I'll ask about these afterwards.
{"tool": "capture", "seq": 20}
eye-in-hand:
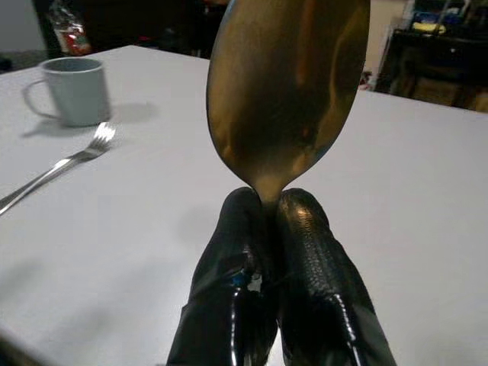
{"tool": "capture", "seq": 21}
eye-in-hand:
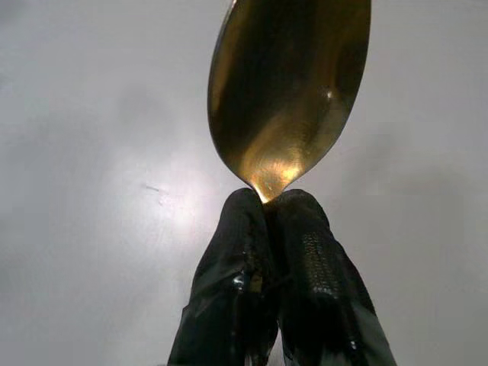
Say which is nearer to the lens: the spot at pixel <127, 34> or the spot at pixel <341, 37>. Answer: The spot at pixel <341, 37>
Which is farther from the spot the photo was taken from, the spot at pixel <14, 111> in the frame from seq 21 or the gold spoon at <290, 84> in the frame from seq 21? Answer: The spot at pixel <14, 111> in the frame from seq 21
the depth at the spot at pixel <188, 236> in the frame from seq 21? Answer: 20.3cm
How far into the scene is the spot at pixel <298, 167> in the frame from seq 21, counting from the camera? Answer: 10.8cm
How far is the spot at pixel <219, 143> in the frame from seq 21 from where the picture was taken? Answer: 9.5cm
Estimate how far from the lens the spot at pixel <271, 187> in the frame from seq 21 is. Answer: 10.3cm
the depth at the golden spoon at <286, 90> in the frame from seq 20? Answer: 8.5cm
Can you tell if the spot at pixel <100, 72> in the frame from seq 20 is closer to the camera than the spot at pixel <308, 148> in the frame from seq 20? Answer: No
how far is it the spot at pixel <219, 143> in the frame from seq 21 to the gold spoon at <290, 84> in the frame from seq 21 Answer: 2.9cm
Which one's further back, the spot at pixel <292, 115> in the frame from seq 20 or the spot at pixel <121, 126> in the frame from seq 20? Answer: The spot at pixel <121, 126> in the frame from seq 20
